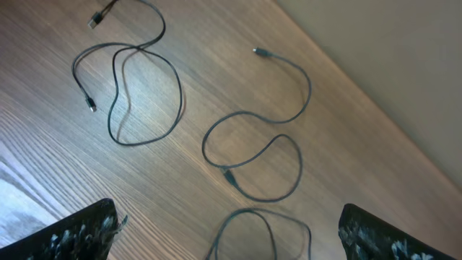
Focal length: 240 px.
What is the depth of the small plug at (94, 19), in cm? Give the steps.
Real span ≈ 3.4 cm
Edge pixels: (88, 26), (101, 13)
Span in pixels = √((101 - 88)² + (26 - 13)²) = 18 px
Distance from the camera = focal length · real span / span in pixels = 240 · 3.4 / 18 = 45.3 cm
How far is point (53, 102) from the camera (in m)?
0.404
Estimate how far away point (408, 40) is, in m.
0.403
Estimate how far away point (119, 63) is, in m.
0.435
